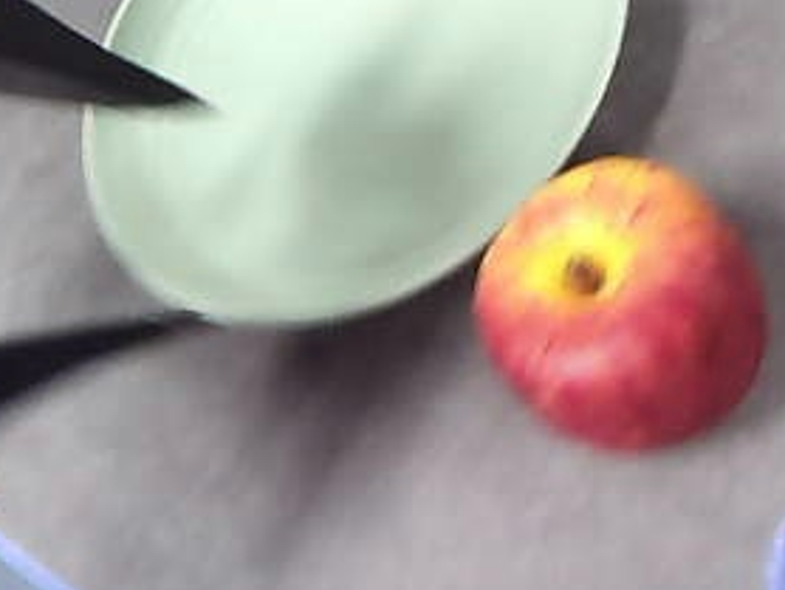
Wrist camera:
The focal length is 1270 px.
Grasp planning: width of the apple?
Probably around 7.3 centimetres.
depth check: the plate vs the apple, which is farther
I think the plate.
